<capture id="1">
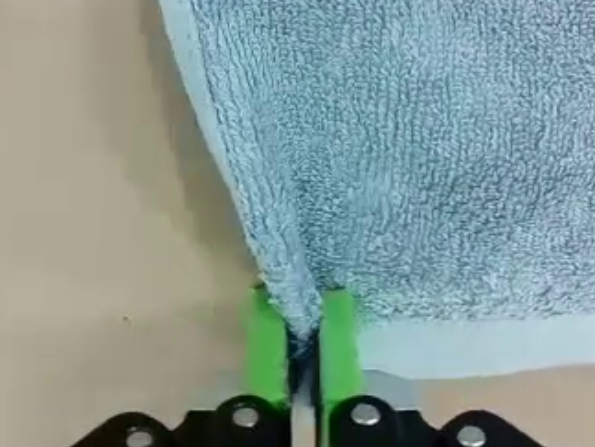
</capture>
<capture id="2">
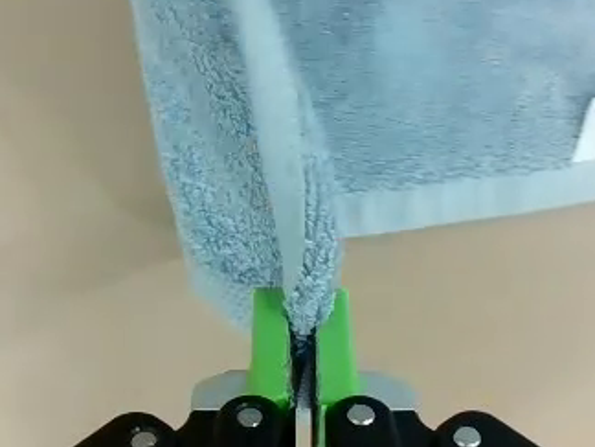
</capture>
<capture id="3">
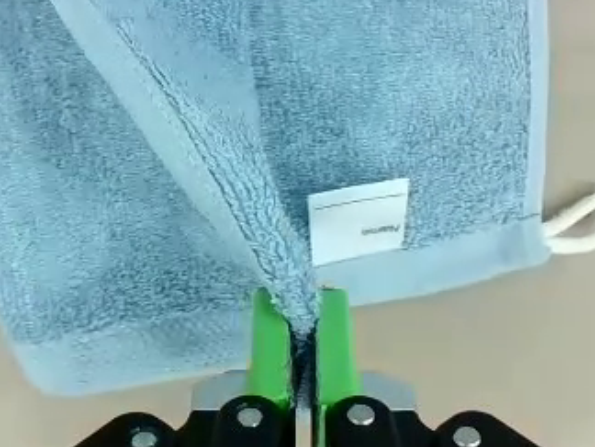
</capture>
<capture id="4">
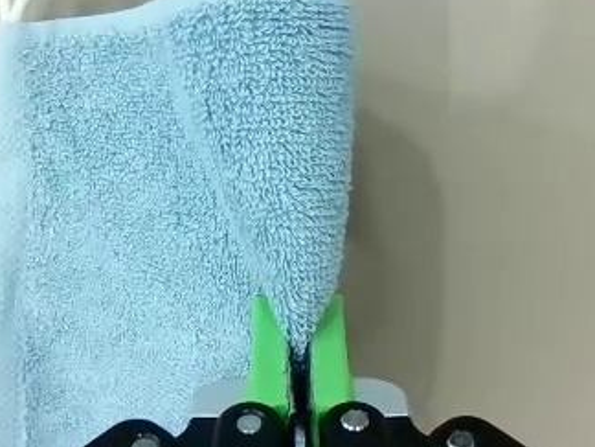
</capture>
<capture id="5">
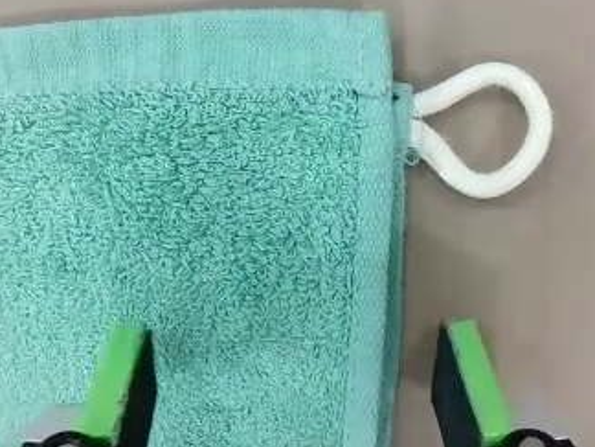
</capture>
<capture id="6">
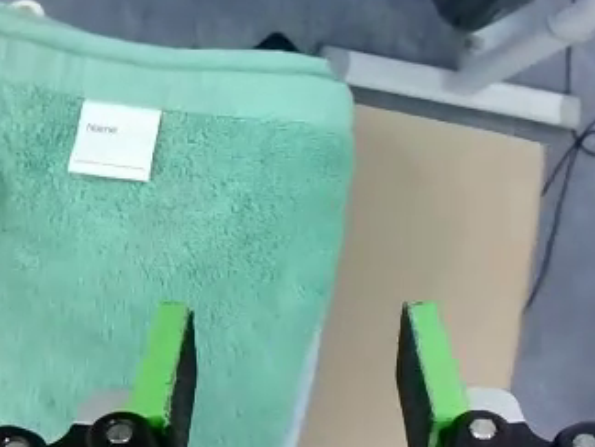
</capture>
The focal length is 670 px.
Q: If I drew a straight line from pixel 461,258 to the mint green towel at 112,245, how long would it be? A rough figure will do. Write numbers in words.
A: six inches
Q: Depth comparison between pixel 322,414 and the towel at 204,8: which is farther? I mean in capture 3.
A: the towel at 204,8
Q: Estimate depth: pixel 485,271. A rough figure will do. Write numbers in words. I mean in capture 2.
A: eleven inches
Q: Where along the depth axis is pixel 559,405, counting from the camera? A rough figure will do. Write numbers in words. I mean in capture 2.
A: thirteen inches
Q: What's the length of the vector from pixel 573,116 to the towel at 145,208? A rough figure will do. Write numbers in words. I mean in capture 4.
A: five inches
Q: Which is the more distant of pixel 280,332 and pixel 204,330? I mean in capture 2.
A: pixel 204,330
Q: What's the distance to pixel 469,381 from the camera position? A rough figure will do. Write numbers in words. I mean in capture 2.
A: twelve inches
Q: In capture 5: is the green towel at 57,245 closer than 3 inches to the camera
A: no
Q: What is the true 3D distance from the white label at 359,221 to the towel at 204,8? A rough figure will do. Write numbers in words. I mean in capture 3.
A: three inches
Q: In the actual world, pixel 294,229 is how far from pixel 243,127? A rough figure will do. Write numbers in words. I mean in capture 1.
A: one inch
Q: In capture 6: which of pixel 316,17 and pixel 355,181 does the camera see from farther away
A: pixel 316,17
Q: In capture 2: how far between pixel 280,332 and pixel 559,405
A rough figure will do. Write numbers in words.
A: ten inches
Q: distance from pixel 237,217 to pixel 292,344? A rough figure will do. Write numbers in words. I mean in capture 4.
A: one inch
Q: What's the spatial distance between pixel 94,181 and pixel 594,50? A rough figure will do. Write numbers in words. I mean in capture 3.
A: seven inches
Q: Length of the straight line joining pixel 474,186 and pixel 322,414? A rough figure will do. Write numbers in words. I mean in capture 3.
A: five inches
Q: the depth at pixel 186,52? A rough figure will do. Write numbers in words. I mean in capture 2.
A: six inches
